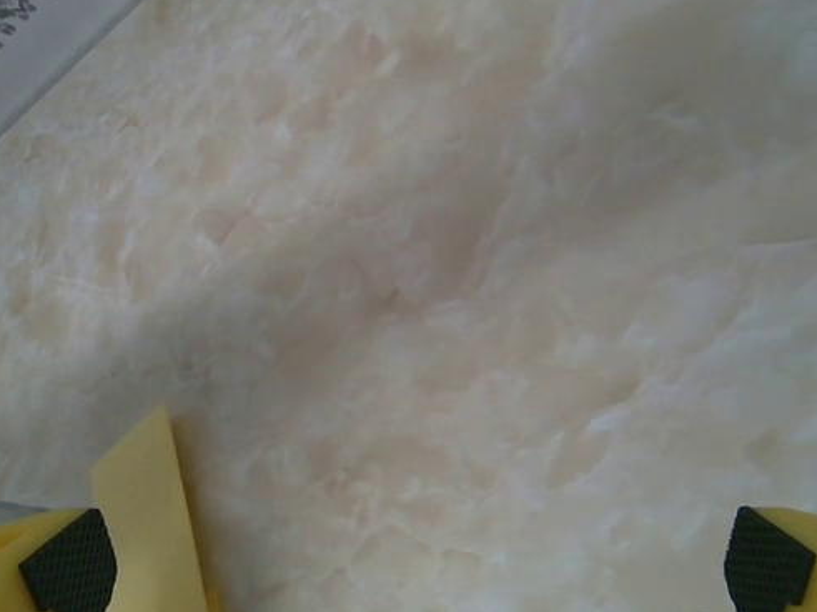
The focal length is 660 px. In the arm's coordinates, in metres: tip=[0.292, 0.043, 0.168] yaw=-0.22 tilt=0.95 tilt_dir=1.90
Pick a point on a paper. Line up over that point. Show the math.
Paper: at (148, 519)
Where the gripper would land: (697, 518)
Offset right in the picture: about -0.301 m
Offset up in the picture: about -0.003 m
Picture right, in the arm's axes = (cos(yaw), sin(yaw)) = (cos(-0.22), sin(-0.22)) = (0.976, -0.218)
Picture up, in the arm's axes = (-sin(yaw), cos(yaw)) = (0.218, 0.976)
Move = offset right * picture right + offset up * picture up = -0.301 * (0.976, -0.218) + (-0.003) * (0.218, 0.976) = (-0.294, 0.063) m
Target = tip + move = (0.292, 0.043) + (-0.294, 0.063) = (-0.002, 0.106) m
Length of the move = sqrt((-0.294)^2 + 0.063^2) = 0.301 m
Lined up to begin with (within 0.02 m)? 0.301 >= 0.02, so no
